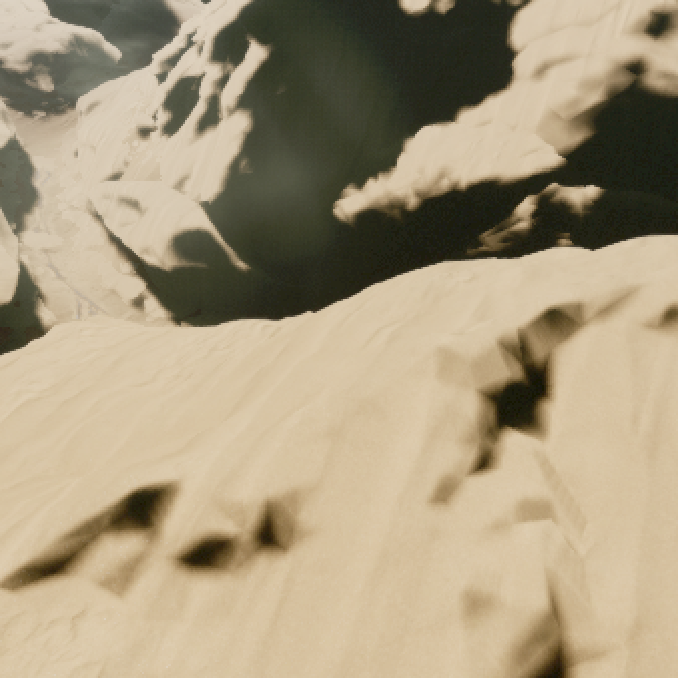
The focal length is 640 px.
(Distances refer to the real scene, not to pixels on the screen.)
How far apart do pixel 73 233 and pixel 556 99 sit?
96.5ft

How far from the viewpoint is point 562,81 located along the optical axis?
93.7ft

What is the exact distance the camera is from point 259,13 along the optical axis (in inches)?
1269

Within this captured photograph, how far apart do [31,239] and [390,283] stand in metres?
33.7

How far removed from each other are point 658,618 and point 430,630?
2110 millimetres

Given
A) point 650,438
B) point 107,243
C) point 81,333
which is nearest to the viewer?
point 650,438

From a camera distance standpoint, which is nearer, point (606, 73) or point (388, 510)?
point (388, 510)

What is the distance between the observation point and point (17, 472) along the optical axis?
9887 mm

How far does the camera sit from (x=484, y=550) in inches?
271

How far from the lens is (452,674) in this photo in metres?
6.28

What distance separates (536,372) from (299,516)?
3.56 m

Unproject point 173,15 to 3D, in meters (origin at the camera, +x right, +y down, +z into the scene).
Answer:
(-20.69, -40.33, 75.25)

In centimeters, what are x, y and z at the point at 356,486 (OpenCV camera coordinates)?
(13, 162, 739)

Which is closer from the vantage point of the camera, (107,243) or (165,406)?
(165,406)

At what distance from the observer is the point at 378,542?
22.9ft

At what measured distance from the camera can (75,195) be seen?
42.6 m

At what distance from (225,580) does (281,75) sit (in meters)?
29.3

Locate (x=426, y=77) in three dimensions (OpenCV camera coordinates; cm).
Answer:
(417, -1332, 3295)

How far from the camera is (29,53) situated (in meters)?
55.4

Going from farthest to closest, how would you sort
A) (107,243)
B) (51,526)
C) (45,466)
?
(107,243)
(45,466)
(51,526)

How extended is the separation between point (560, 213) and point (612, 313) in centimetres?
2038

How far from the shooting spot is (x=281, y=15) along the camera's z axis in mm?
32402
